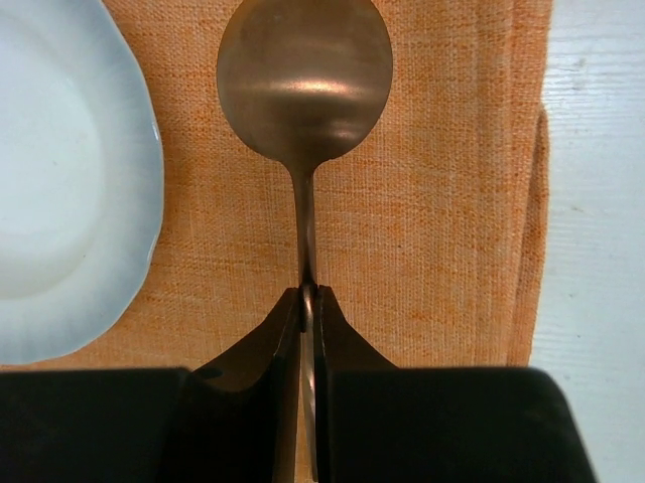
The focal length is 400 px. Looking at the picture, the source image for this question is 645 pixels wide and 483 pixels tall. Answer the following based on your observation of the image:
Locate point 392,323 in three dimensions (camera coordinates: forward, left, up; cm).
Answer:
(18.1, -3.1, -3.6)

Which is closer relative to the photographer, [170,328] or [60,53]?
[60,53]

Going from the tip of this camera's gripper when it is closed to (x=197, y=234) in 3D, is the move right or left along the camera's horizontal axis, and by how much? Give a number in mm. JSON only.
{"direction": "left", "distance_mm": 53}

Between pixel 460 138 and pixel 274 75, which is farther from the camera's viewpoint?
pixel 460 138

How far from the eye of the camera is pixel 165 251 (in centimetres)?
18.6

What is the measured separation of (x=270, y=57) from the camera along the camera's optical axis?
4.33 inches

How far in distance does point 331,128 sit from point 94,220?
0.120m

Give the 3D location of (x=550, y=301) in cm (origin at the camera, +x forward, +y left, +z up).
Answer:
(18.0, -10.3, -2.6)

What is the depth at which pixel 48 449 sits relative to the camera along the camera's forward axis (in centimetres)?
3.0

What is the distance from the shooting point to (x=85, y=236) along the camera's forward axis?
177mm

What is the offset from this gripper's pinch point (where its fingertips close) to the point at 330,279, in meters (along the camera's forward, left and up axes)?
(0.030, -0.008, 0.004)

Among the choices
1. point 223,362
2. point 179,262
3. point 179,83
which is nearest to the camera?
point 223,362

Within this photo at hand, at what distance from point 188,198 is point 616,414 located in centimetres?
22.8

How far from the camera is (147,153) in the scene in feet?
0.468

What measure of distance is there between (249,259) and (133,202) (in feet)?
0.178

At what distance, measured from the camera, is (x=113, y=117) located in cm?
14.4

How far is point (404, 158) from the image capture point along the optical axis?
16.0 centimetres

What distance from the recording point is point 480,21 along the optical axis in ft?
0.436

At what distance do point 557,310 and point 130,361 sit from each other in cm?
21.2

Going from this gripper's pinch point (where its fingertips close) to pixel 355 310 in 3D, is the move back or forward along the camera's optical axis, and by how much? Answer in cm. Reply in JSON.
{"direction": "forward", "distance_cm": 3.3}

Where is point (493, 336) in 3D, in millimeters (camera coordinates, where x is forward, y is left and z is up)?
(166, -71, -39)

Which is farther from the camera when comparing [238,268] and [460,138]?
[238,268]

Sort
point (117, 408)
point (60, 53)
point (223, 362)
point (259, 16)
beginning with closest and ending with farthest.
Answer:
point (117, 408) → point (223, 362) → point (259, 16) → point (60, 53)

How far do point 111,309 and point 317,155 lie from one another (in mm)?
109

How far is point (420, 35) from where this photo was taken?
143mm

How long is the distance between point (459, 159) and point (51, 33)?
0.505 ft

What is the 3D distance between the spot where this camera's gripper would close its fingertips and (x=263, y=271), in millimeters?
41
